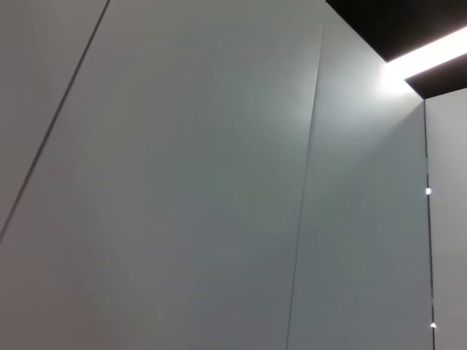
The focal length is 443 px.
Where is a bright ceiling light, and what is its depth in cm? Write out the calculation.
Position in the image: (423, 61)
Edges: (422, 46), (432, 67)
Span in pixels = √((432 − 422)² + (67 − 46)²) = 23 px
Physical span ≈ 12.1 cm
Distance = focal length × physical span ÷ span in pixels = 443 × 12.1 ÷ 23 = 233.1 cm
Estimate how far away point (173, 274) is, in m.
0.532
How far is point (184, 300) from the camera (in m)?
0.535
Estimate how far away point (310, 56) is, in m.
0.845
